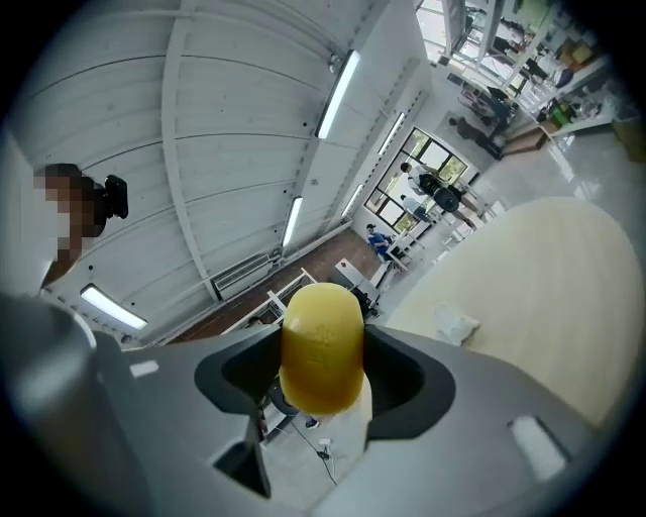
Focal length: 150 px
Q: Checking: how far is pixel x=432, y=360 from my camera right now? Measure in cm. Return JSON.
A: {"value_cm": 6}
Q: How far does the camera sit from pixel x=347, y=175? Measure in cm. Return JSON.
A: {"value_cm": 405}
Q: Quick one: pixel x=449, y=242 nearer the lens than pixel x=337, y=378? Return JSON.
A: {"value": false}
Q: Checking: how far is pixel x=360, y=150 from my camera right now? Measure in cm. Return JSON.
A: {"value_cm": 353}
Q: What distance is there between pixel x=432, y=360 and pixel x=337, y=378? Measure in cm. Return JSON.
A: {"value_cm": 5}
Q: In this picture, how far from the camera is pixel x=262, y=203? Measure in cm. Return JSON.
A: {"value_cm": 248}
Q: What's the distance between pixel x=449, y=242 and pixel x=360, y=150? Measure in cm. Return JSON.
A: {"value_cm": 309}
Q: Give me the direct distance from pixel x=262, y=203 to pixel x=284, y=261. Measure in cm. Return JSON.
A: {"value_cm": 196}
